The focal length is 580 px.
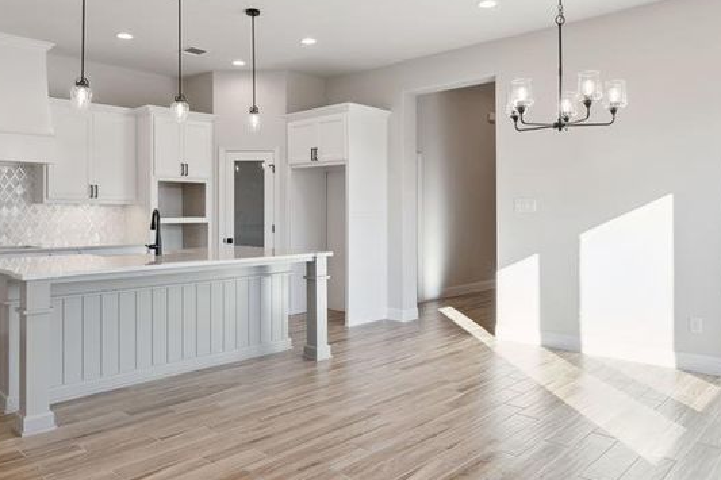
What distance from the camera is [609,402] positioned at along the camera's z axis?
388 centimetres

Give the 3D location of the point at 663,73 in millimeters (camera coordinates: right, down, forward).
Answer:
(2418, -1341, 4714)

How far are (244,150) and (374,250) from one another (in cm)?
197

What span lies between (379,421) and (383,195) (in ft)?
11.6

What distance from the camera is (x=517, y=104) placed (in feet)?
11.6

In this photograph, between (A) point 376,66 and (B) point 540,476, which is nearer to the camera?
(B) point 540,476

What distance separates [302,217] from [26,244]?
9.86 feet

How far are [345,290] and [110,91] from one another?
357 cm

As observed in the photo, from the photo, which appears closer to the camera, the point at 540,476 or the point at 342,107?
the point at 540,476

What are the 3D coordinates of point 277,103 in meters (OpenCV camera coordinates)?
(-1.00, -1.65, 6.85)

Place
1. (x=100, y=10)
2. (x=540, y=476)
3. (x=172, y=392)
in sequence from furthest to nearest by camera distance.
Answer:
(x=100, y=10), (x=172, y=392), (x=540, y=476)

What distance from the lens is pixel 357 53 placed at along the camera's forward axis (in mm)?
6157

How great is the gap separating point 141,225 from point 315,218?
2078mm

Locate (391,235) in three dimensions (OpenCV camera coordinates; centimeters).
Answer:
(34, -6, 670)

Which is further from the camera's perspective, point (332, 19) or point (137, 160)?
point (137, 160)

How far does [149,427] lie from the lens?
10.8ft

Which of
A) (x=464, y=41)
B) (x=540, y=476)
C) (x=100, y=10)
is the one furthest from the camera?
(x=464, y=41)

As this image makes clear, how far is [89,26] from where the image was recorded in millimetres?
5068

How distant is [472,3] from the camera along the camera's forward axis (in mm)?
4690

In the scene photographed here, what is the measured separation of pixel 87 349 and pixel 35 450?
2.85ft

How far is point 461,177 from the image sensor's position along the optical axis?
8571mm

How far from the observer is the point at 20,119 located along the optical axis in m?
5.23

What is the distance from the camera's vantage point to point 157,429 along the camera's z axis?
128 inches
